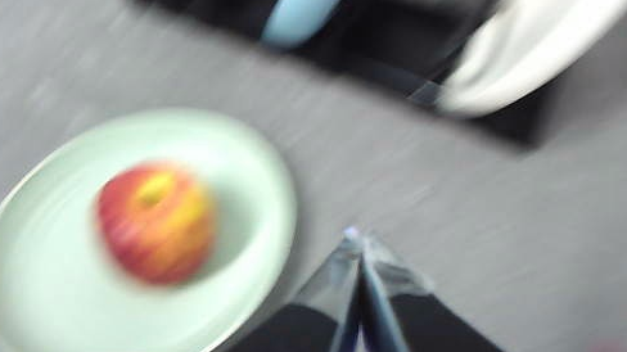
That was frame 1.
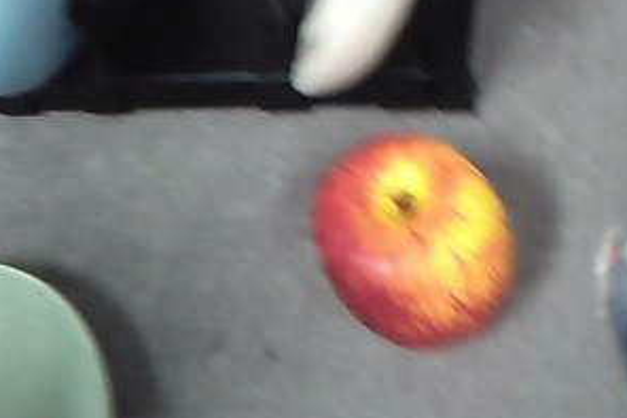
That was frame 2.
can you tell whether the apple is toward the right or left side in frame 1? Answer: Left.
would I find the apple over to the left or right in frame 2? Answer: Right.
